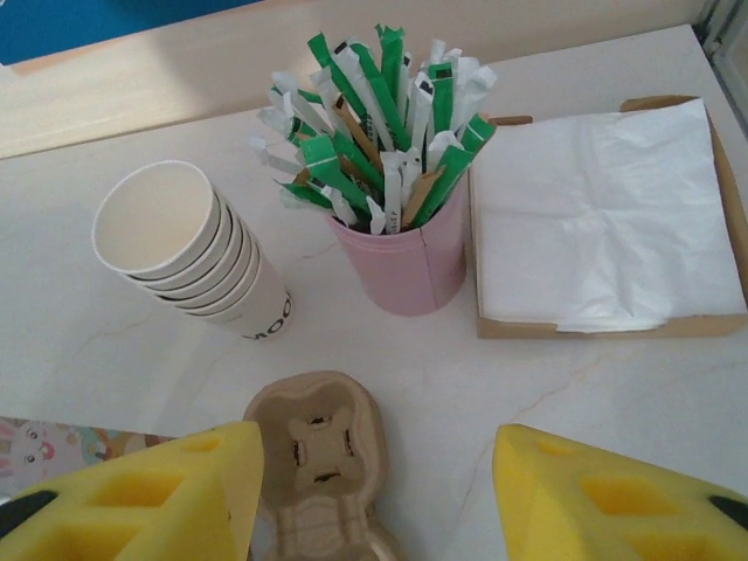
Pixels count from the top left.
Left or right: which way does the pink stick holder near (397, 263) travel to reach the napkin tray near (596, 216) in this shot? right
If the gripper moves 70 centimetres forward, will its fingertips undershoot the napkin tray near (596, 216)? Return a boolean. False
